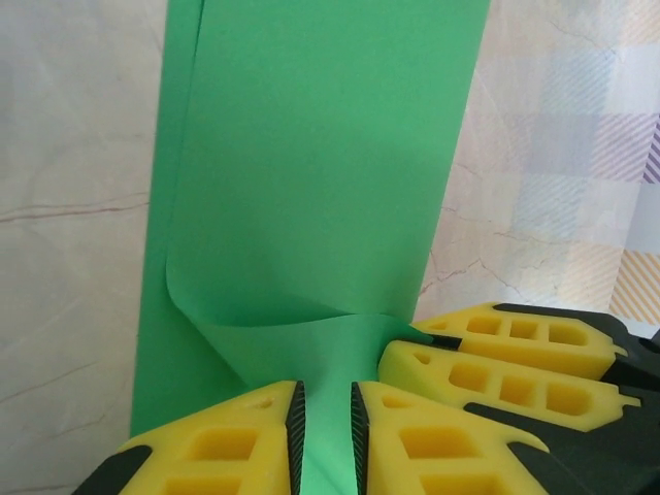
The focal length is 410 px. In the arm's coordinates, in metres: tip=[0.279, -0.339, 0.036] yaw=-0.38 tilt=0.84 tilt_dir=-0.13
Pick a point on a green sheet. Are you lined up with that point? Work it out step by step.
Green sheet: pixel (310, 118)
Going straight down, the gripper lands at: (281, 376)
Gap right in the picture ≈ 0.012 m
Gap up in the picture ≈ 0.063 m
Picture right, in the arm's axes = (cos(yaw), sin(yaw)) = (cos(-0.38), sin(-0.38)) = (0.929, -0.371)
Picture up, in the arm's axes = (-sin(yaw), cos(yaw)) = (0.371, 0.929)
Move = gap right · picture right + gap up · picture up = 0.012 · (0.929, -0.371) + 0.063 · (0.371, 0.929) = (0.035, 0.054) m
Goal = tip + move = (0.279, -0.339) + (0.035, 0.054) = (0.314, -0.285) m
Length of the move = √(0.035² + 0.054²) = 0.064 m
Lined up (within 0.02 m)? 0.064 ≥ 0.02, so no
